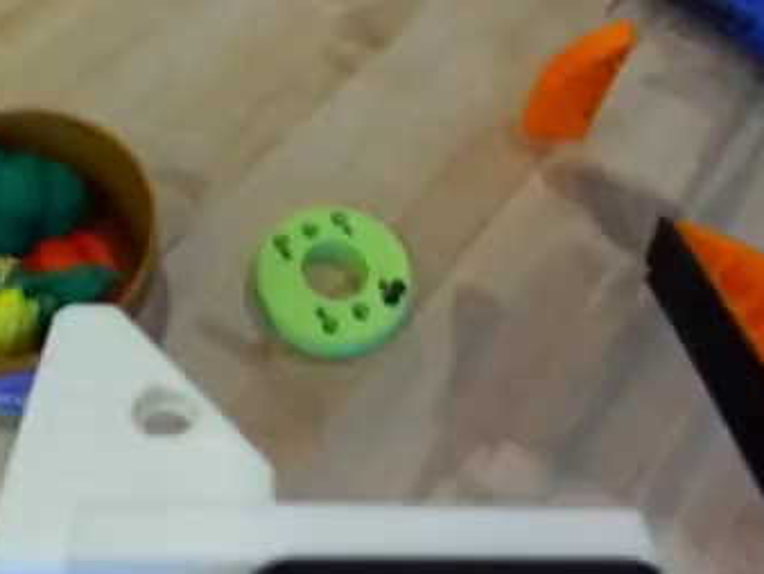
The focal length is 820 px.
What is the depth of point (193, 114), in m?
0.550
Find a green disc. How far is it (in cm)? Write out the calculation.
Location: (333, 328)
Edges: (254, 283), (410, 283)
Size in pixels = 410 - 254 = 156 px
True size ≈ 8.6 cm
Distance from the camera = focal length · true size / size in pixels = 820 · 8.6 / 156 = 45.2 cm
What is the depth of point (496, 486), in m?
0.418
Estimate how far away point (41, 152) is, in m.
0.426
